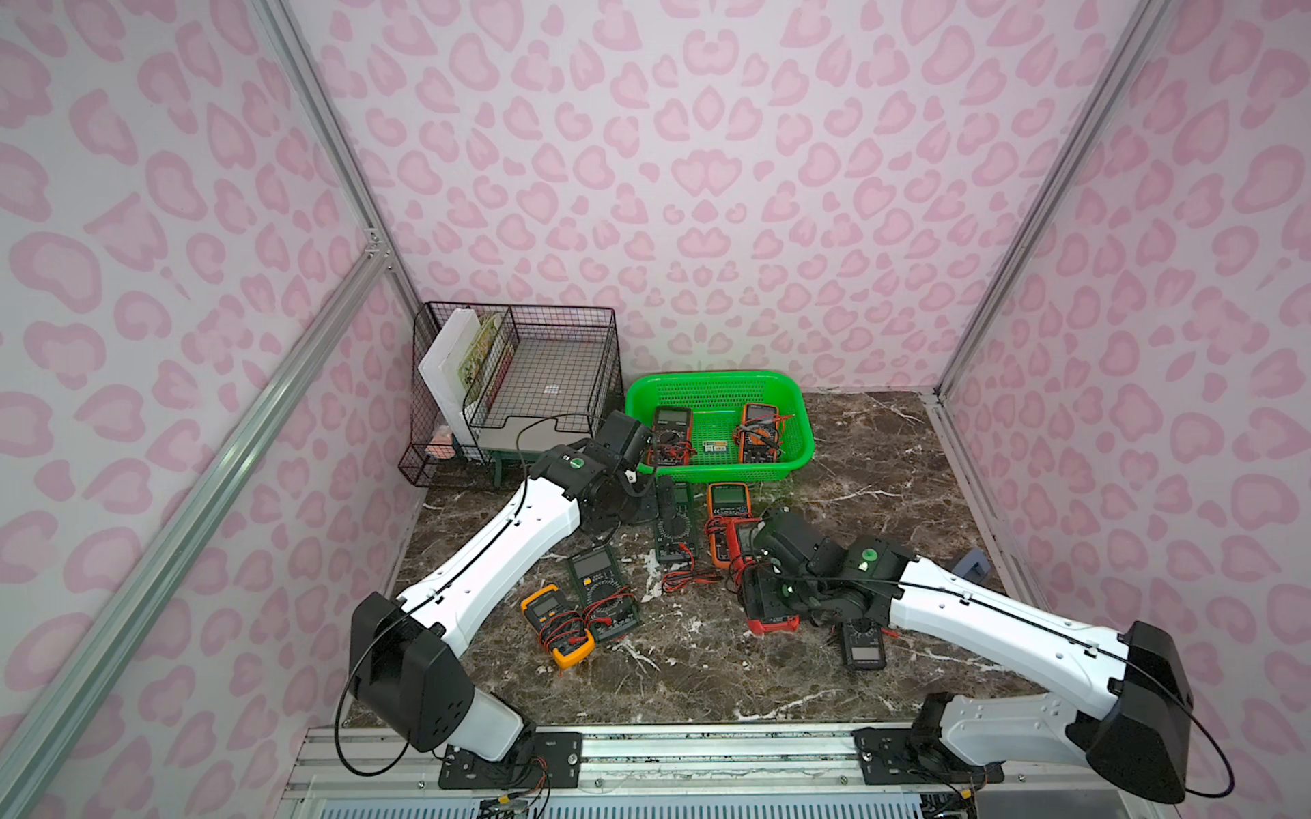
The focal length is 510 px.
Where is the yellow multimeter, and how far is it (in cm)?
(560, 629), 82.6 cm
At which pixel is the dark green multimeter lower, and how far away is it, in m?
(604, 583), 0.893 m
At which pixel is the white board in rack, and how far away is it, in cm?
(440, 367), 90.6 cm
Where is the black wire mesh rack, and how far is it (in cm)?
(491, 377), 98.4 cm
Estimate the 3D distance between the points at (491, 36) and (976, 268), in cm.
94.9
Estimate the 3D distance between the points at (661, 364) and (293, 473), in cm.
73.7
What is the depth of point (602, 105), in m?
0.811
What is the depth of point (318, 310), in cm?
81.0
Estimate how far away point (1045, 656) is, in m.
0.437
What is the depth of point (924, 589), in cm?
50.4
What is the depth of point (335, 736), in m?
0.391
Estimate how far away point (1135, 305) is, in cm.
76.8
